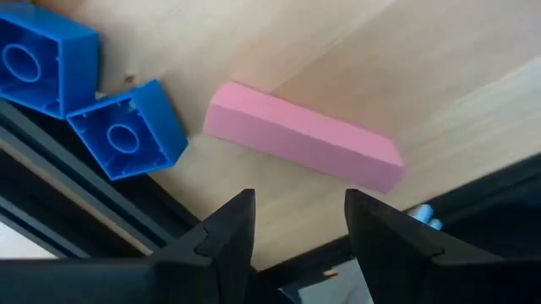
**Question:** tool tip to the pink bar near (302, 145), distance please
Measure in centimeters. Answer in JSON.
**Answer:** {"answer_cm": 2.3}

